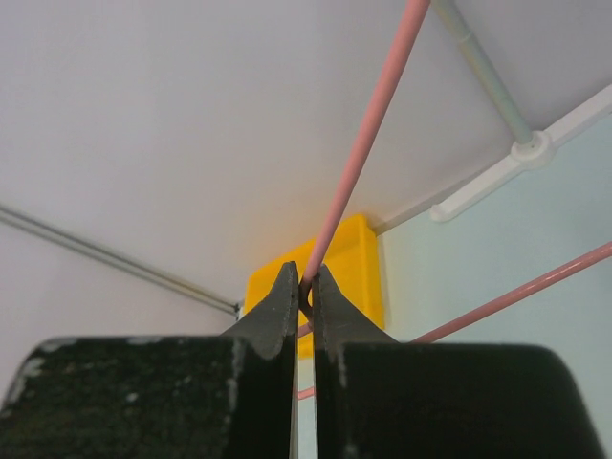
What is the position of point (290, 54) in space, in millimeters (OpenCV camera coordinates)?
(-28, -248, 521)

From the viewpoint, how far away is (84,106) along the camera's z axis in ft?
1.940

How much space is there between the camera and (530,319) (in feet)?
1.594

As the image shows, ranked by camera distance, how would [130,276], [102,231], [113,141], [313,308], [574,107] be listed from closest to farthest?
[313,308]
[574,107]
[113,141]
[102,231]
[130,276]

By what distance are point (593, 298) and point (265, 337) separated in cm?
51.1

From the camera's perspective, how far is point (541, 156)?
0.565 m

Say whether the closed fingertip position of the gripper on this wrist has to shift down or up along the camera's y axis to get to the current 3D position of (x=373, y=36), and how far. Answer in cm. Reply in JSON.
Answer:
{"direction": "up", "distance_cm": 28.0}

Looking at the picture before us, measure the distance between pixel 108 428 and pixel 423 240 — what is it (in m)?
0.688

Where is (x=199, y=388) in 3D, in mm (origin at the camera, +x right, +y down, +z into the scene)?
(-10, 13, 32)

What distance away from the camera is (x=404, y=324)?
62.5 cm

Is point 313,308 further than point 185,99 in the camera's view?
No

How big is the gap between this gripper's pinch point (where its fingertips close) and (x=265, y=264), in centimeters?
79.0

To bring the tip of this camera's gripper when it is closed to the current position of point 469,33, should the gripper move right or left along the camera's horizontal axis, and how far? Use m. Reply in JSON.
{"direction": "right", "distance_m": 0.194}

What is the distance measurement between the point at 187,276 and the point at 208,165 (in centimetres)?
40.7

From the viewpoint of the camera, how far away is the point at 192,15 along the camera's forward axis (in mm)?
482

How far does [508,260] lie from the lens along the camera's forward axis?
1.793 feet

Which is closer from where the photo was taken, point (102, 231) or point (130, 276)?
point (102, 231)

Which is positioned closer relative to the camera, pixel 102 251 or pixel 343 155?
pixel 343 155

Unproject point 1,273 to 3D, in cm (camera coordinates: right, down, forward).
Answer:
(-61.5, 8.1, 73.6)

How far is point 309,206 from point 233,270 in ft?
1.020

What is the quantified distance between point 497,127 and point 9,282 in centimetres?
95.5

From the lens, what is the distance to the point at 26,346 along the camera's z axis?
28.19 inches

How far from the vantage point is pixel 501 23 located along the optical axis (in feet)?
1.588

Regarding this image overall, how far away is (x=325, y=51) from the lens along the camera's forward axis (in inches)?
20.32

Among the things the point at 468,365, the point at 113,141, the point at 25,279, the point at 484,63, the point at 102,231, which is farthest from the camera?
the point at 102,231

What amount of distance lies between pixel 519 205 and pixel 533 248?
0.261 ft

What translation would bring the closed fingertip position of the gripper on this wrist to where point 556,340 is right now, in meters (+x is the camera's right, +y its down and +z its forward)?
(0.303, 0.116, 0.304)
